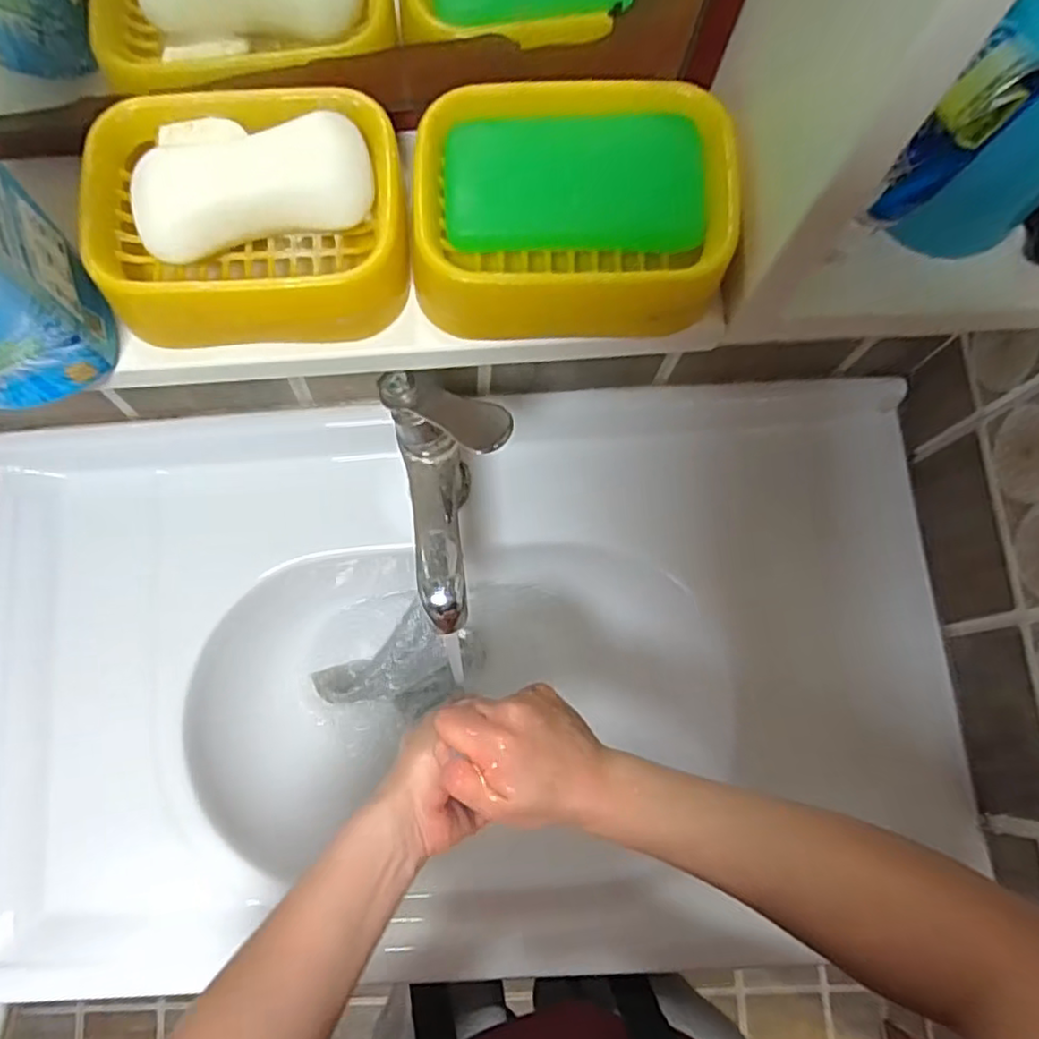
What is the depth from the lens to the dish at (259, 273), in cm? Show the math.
Opposite edges: (78, 217), (407, 217)
Real size parallel to the image plane ~ 12.9 cm
Size in pixels = 407 - 78 = 329 px
Focal length ~ 680 px
Depth = focal length * real size / size in pixels = 680 * 12.9 / 329 = 26.7 cm
